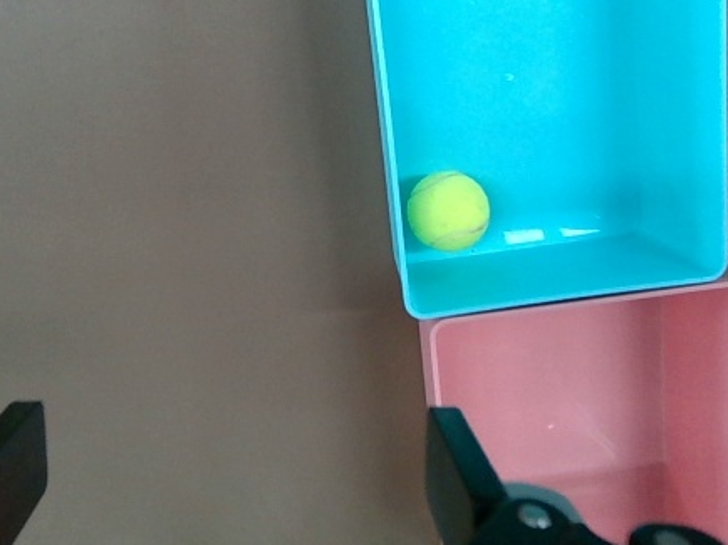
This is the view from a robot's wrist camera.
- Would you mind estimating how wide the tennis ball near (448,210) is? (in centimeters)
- approx. 6 cm
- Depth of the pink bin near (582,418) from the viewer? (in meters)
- approx. 0.61 m
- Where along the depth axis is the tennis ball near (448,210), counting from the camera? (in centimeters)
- approx. 51 cm
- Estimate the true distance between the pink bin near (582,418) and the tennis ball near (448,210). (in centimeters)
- approx. 27 cm
